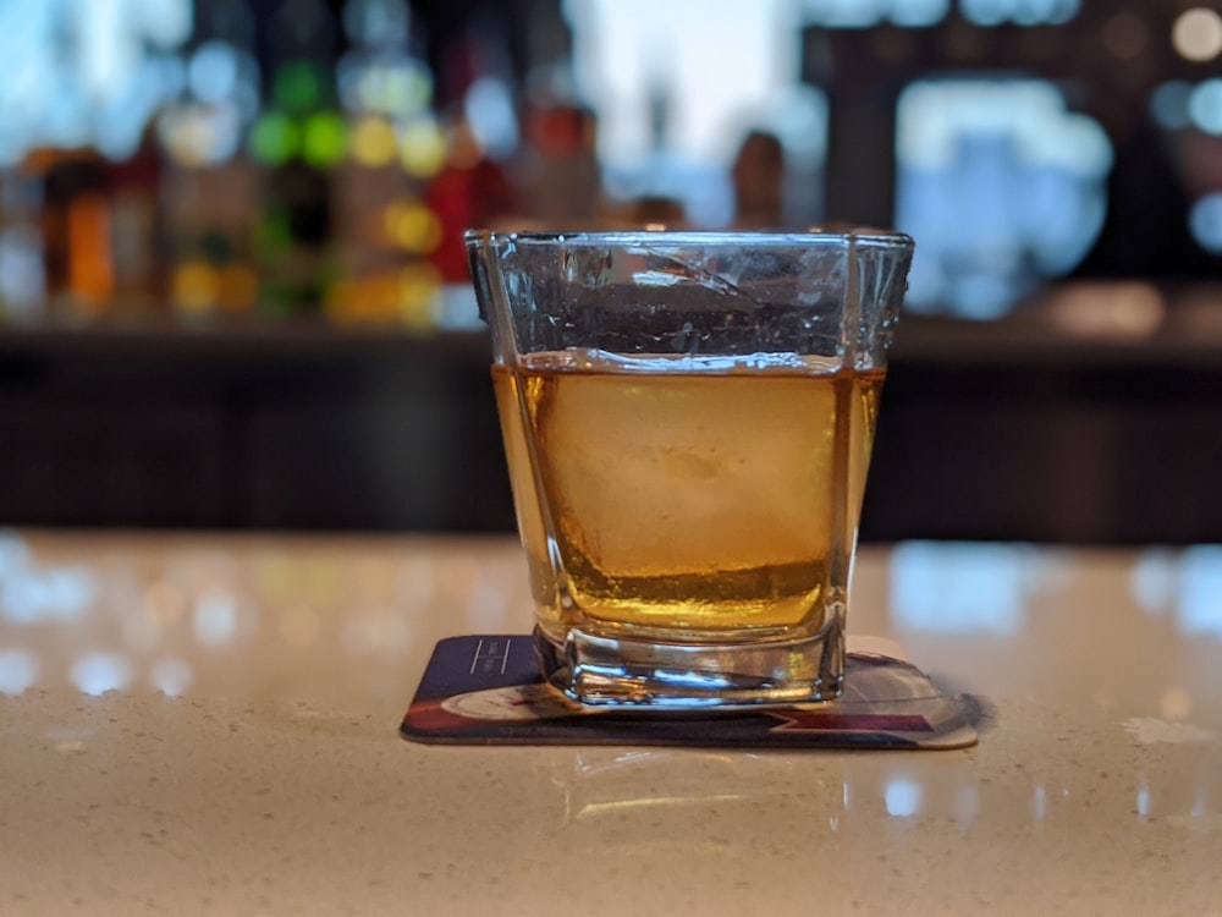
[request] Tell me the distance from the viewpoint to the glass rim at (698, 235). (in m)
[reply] Its depth is about 0.413 meters.
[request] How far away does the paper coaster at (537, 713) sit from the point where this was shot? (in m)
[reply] The depth is 0.419 meters.
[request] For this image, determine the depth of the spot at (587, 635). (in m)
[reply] The depth is 0.427 meters.
